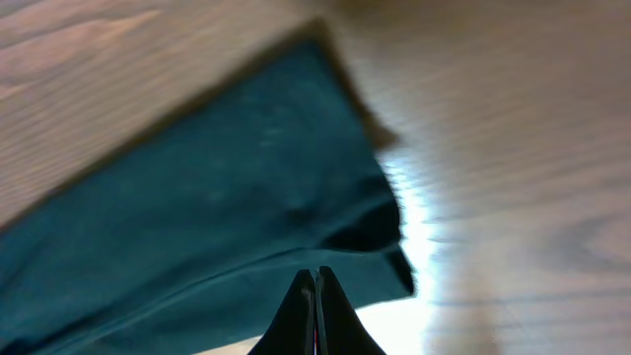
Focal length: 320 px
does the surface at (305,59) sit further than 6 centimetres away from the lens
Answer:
yes
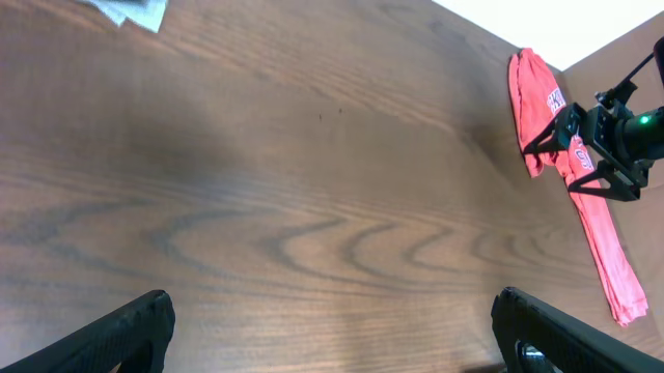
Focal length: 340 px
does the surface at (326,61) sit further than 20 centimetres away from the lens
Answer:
yes
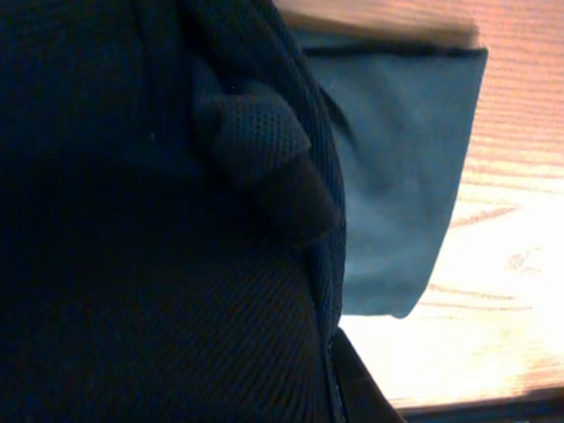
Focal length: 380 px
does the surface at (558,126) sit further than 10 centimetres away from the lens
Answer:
yes
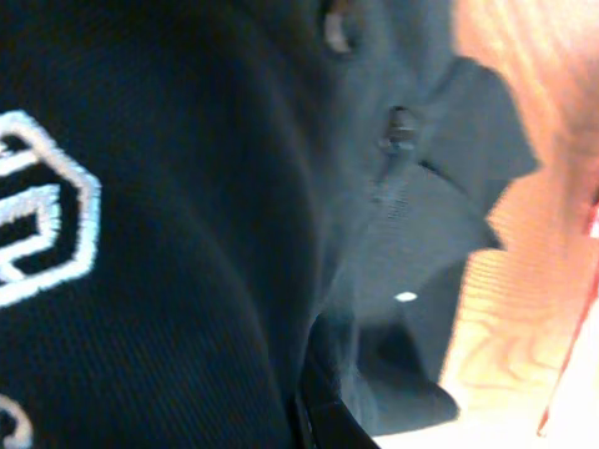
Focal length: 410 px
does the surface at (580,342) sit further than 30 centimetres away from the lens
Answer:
yes
